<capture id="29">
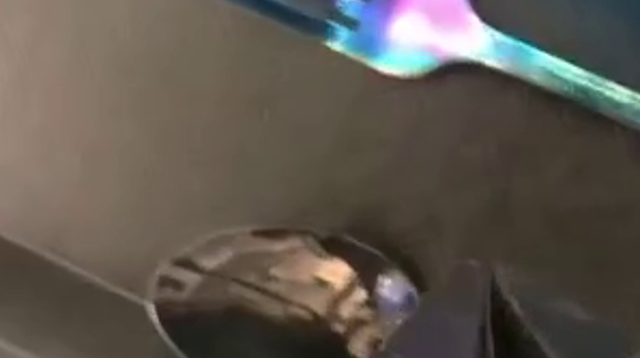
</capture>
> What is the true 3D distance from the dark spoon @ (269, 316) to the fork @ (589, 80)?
Approximately 7.7cm.
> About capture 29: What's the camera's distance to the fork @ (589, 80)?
Approximately 13.0cm.
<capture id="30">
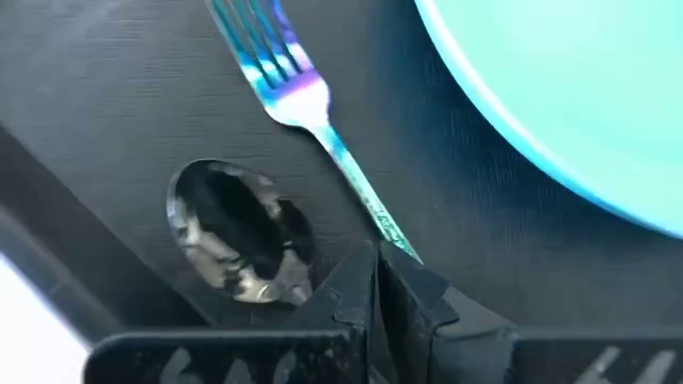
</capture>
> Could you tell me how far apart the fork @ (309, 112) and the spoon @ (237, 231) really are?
Approximately 5.2cm.
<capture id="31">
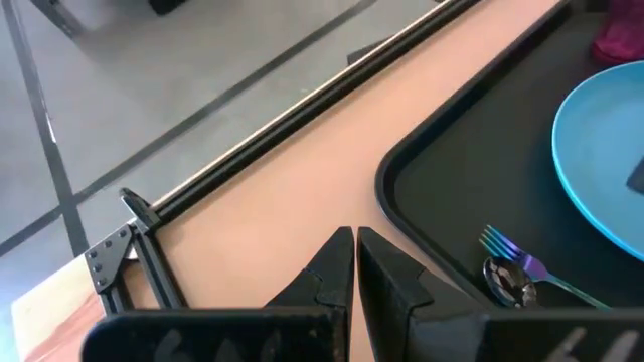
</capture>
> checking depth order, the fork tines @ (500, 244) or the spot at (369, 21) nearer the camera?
The fork tines @ (500, 244).
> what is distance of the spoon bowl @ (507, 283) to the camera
Approximately 28.8cm.
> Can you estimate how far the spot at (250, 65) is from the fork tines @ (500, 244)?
Approximately 181.1cm.
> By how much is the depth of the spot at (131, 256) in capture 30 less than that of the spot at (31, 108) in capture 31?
198.6cm.
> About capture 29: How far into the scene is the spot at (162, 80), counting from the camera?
Approximately 16.1cm.
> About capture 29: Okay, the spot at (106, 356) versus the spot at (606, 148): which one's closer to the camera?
The spot at (606, 148).
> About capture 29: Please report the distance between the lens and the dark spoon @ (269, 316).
Approximately 13.6cm.
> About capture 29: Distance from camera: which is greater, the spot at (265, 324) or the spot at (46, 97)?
The spot at (46, 97).
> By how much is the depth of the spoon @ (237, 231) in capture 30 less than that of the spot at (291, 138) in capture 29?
2.9cm.
